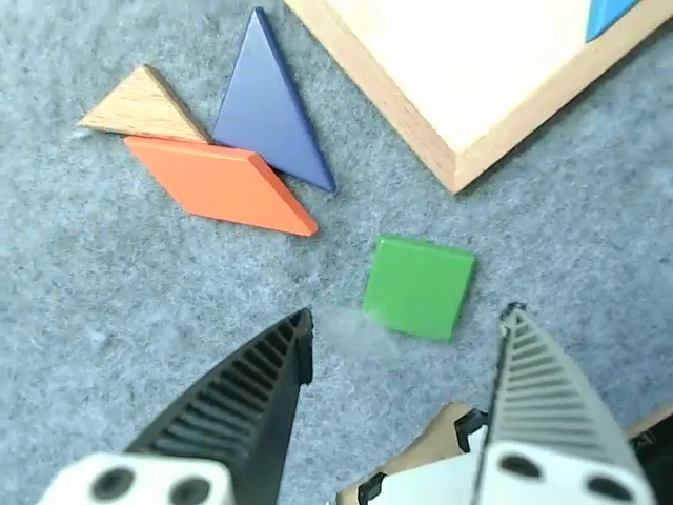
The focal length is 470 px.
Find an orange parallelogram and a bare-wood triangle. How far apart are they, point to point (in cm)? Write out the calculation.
Orange parallelogram: at (221, 184), depth ≈ 16.3 cm
Bare-wood triangle: at (147, 105), depth ≈ 16.4 cm
Offset in the image plane ≈ 3.7 cm
Depth offset = 16.4 - 16.3 = 0.1 cm
Distance = √(offset in the image plane² + depth offset²) = √(3.7² + 0.1²) = 3.7 cm
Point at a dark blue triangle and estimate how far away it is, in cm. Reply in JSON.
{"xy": [269, 105], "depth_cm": 16.0}
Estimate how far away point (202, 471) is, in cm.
7.4
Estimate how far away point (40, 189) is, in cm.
18.2
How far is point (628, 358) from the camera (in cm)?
17.9
